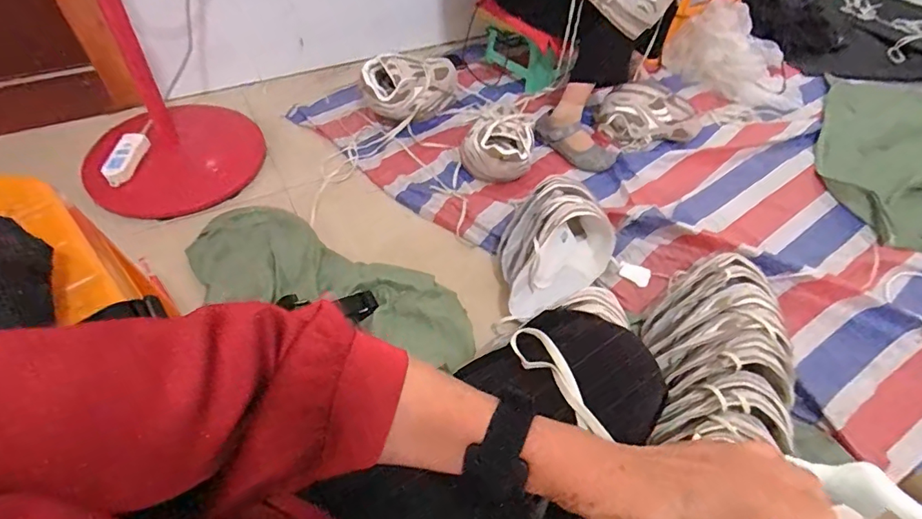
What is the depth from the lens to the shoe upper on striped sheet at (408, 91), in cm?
134.8
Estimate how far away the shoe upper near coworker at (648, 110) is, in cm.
129.1
